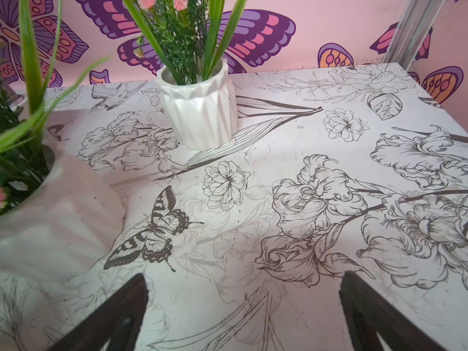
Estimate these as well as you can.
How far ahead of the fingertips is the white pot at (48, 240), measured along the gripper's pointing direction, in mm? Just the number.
41
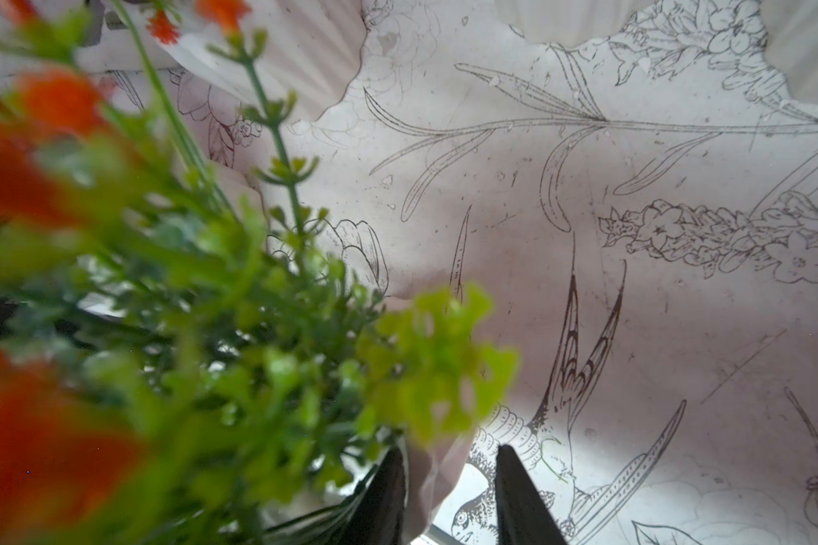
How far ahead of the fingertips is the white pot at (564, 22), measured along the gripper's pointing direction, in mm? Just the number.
131
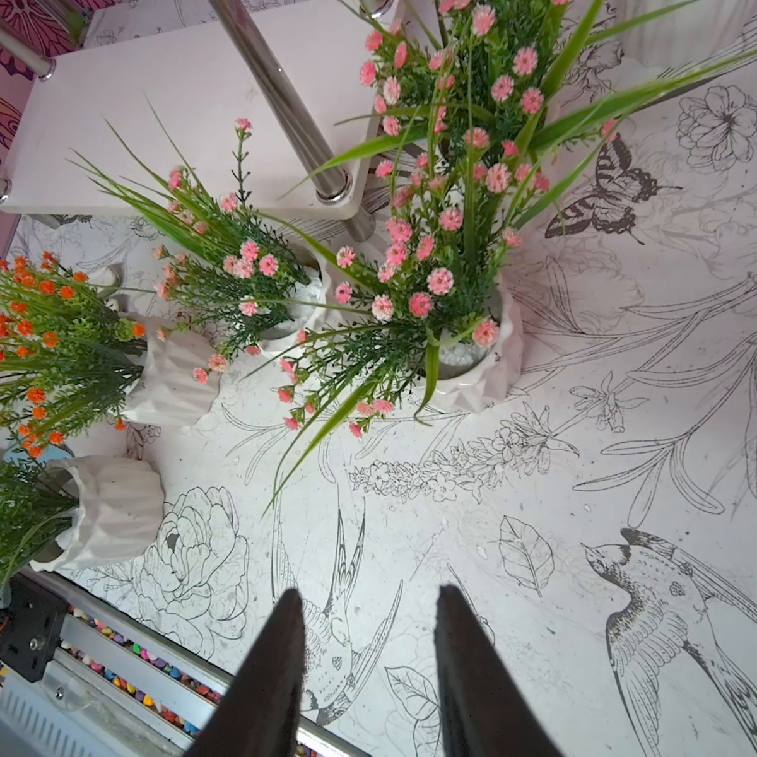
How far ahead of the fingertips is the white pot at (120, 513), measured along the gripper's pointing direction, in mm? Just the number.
214
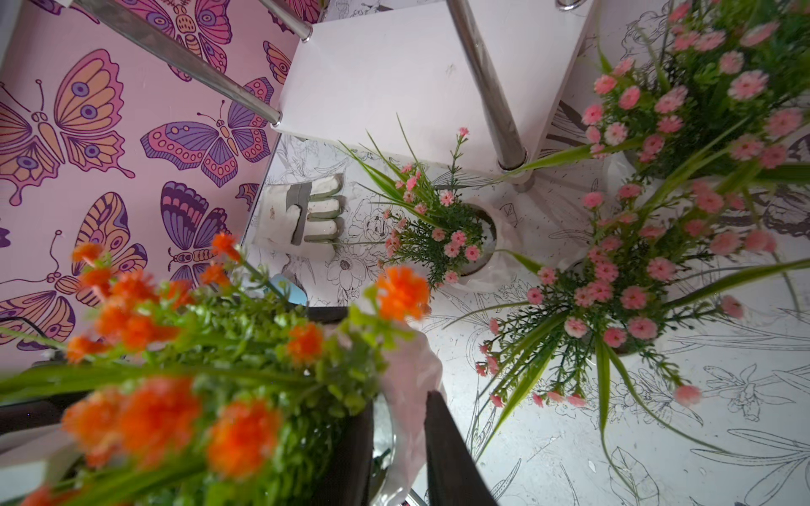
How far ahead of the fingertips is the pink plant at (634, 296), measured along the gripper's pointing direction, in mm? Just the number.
55
